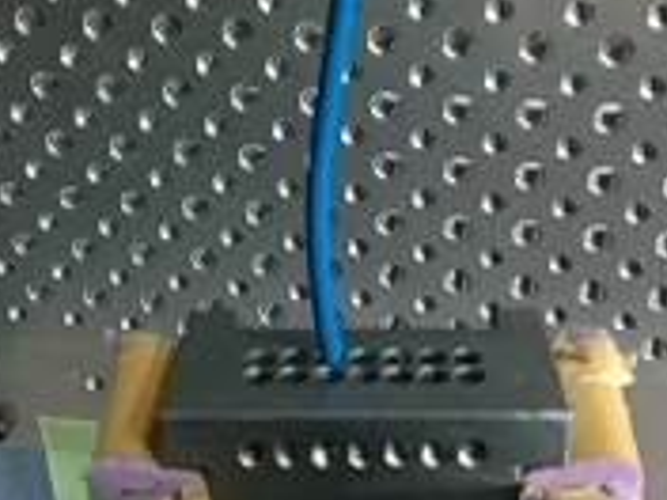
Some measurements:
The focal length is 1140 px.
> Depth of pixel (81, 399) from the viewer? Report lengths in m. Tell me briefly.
Roughly 0.411 meters from the viewpoint.
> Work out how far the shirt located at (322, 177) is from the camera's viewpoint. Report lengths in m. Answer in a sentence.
I can't tell, because I don't see any shirt.
